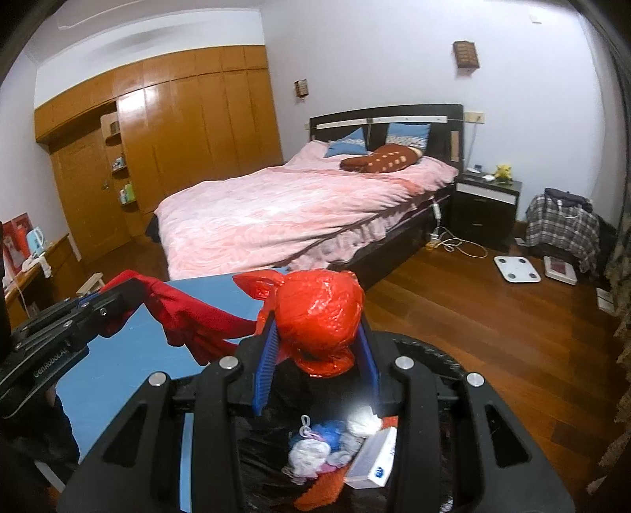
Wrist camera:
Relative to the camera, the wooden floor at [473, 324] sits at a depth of 92.1 cm.
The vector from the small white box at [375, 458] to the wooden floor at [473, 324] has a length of 93.7 cm.
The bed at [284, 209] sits 98.6 cm from the camera.
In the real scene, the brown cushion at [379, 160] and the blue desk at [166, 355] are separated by 158.8 cm, point to point.
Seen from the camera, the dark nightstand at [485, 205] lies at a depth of 131.9 cm.
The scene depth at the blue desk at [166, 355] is 38.7 cm.
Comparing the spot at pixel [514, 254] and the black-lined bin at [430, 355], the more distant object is the spot at pixel [514, 254].
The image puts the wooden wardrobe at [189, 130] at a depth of 255.0 cm.
